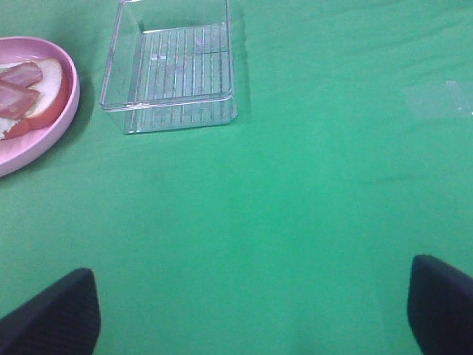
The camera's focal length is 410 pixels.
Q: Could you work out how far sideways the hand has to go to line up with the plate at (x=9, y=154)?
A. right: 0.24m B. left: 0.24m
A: B.
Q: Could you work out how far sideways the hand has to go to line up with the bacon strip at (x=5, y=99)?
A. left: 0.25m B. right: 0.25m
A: A.
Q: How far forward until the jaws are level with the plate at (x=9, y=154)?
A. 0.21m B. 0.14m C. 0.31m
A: C.
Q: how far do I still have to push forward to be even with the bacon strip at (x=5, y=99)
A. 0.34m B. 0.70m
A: A.
